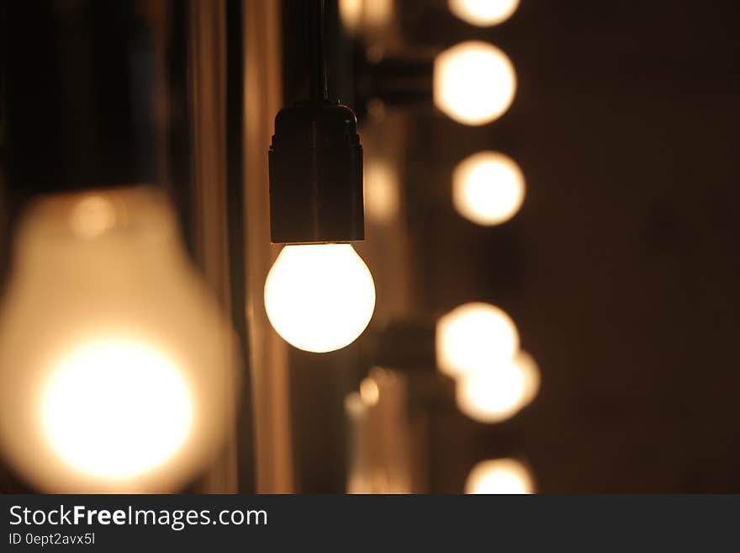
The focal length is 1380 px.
Next, the distance between the light bulb holder @ (x=316, y=174) and the illuminated bulb glass @ (x=319, y=295). Measure in cm. Roughly is fine. Spell it out.
=> five centimetres
I want the depth gap: how far behind the light bulb holder @ (x=316, y=174) is the point at (x=127, y=398), in cm? Roughly is fine. Spell it out.
=> twelve centimetres
i need the depth for the illuminated bulb glass @ (x=319, y=295)
Measure in cm. Roughly is fine. Spell it out.
=> fifty-six centimetres
